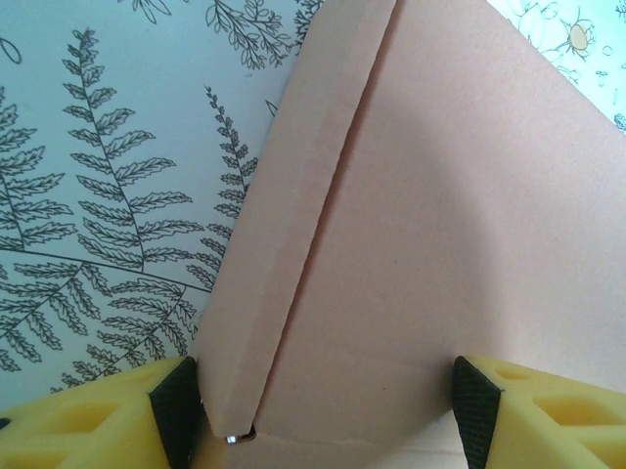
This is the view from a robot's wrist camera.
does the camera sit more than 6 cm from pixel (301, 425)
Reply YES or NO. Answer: YES.
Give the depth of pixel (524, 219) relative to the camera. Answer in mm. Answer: 105 mm.
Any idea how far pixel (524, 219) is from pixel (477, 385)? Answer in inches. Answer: 2.0 in.
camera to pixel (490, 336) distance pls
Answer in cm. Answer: 10.2 cm.
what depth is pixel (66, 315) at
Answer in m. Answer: 0.089 m.
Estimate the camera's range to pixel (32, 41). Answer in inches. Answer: 3.2 in.
